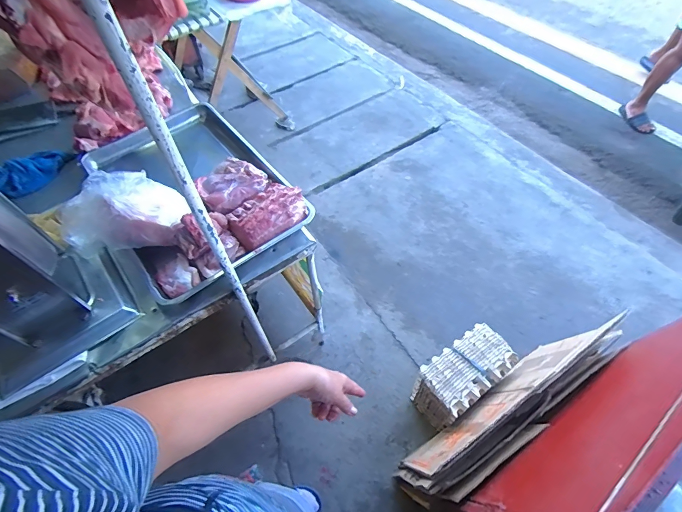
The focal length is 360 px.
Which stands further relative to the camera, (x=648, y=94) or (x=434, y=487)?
(x=648, y=94)

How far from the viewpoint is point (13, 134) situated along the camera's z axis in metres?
1.079

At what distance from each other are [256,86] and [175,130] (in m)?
1.025

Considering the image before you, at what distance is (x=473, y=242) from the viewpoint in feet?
5.641

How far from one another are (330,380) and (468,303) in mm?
1145

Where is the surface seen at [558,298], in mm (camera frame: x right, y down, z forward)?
(965, 190, 1605)

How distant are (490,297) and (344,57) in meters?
2.045

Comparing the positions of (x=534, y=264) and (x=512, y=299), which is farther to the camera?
(x=534, y=264)

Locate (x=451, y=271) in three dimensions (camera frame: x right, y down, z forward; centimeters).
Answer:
(49.9, 6.8, 163.2)

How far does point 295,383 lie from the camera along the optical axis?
0.526 m

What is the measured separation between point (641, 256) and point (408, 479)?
151.7 cm

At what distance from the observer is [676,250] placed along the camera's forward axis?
172.2cm

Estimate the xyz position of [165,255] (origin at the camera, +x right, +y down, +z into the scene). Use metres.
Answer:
(-0.397, -0.001, 0.817)

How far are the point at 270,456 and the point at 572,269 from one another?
1486mm

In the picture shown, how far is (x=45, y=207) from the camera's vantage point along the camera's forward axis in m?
0.965

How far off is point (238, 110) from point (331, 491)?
2.198 meters

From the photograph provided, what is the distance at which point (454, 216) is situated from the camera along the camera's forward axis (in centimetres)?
178.9

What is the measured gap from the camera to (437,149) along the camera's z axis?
210.6cm

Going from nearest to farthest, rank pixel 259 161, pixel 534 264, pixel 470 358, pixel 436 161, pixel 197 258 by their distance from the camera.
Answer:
1. pixel 197 258
2. pixel 259 161
3. pixel 470 358
4. pixel 534 264
5. pixel 436 161

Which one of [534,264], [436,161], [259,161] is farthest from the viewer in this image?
[436,161]

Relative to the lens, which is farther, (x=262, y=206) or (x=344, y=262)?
(x=344, y=262)

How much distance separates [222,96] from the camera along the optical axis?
7.860 ft

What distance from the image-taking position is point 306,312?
4.955 feet
